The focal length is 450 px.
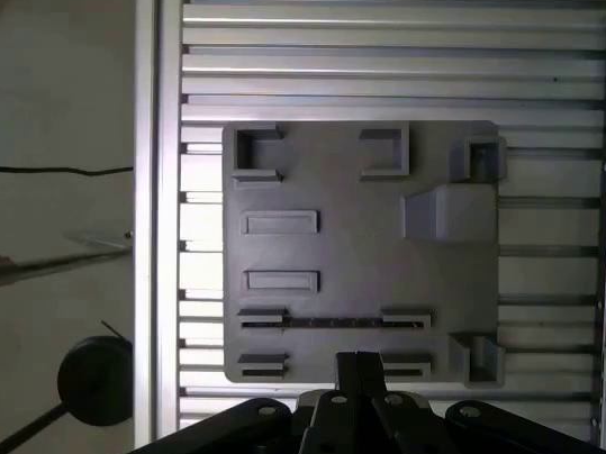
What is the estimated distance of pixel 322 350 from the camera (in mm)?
347

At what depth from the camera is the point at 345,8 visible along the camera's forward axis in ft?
1.158

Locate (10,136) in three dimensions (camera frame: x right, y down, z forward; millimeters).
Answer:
(-767, -237, 1191)

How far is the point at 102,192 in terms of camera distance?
1180mm

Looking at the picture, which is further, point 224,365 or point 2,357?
point 2,357

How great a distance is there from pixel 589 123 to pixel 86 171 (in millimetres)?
1142

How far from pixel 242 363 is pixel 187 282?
0.265 ft

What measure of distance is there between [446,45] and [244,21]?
16.3 cm

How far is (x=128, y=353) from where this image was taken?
3.780 feet

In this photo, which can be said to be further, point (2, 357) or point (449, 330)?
point (2, 357)

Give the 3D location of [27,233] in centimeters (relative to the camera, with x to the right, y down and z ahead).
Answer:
(-72.7, 1.7, 119.5)

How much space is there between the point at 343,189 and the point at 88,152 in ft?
3.390

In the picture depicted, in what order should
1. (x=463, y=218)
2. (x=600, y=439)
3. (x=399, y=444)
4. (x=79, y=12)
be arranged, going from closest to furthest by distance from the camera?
(x=399, y=444) < (x=463, y=218) < (x=600, y=439) < (x=79, y=12)

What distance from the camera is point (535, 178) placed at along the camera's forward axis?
0.346 metres

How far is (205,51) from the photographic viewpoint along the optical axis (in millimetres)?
365

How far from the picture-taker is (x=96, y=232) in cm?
118.3

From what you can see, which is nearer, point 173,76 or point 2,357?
point 173,76

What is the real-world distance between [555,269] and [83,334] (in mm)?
1174

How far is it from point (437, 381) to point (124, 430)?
111.8 centimetres

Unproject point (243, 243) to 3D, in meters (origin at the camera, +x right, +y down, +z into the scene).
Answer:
(-0.046, 0.013, 0.350)

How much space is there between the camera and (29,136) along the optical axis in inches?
46.74

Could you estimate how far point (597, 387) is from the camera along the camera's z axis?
340 millimetres

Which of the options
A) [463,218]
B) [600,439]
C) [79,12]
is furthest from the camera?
[79,12]
